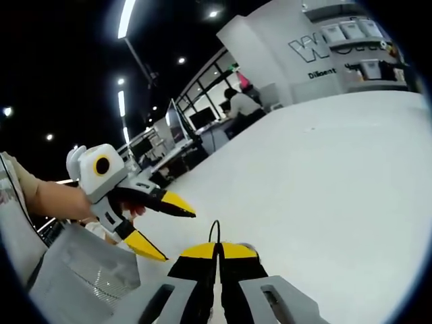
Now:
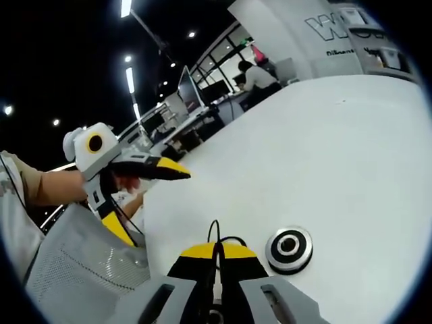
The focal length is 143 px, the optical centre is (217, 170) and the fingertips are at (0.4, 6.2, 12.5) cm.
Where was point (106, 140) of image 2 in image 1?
[114, 164]
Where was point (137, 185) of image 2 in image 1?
[141, 212]
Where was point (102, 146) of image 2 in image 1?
[109, 169]
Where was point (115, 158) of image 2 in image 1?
[121, 182]
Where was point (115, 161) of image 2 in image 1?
[121, 186]
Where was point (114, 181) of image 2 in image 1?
[119, 205]
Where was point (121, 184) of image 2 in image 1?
[125, 209]
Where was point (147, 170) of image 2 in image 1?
[152, 202]
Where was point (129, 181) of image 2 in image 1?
[133, 207]
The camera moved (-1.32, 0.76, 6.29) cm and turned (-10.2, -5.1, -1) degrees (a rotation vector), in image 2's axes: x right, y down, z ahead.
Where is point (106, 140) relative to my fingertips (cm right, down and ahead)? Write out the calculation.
Match in image 1: (114, 164)
Lens distortion: noticeable, but triangulation still works here
With the camera's turn undone = (114, 164) rotated by (10.2, 5.1, 1) degrees = (130, 137)
Disparity in x = 130 − 106 = 24 px
Pixels from centre = 130 − 217 = -87 px
Depth = (focal length × move right − pixels from centre × move ahead) / disparity = (143 × (-1.32) − (-87) × 6.29) / 24 = (-188.76 − (-547.23)) / 24 = 358.47 / 24 = 14.9 cm
Right of the camera ≈ -15.1 cm
Down from the camera ≈ -4.1 cm
Offset = (right, down, depth) − fingertips = (-15.1, -4.1, 14.9) − (0.4, 6.2, 12.5) = (-15.5, -10.3, 2.4) cm
Between the fingers? no
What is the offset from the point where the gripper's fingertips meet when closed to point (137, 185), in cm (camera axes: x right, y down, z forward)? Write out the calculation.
Match in image 1: (141, 212)
Lens distortion: too large to triangulate
Estimated depth ≈ 21.5 cm
Right of the camera ≈ -13.7 cm
Down from the camera ≈ 2.4 cm
Offset = (right, down, depth) − fingertips = (-13.7, 2.4, 21.5) − (0.4, 6.2, 12.5) = (-14.1, -3.8, 9.0) cm
Between the fingers? no
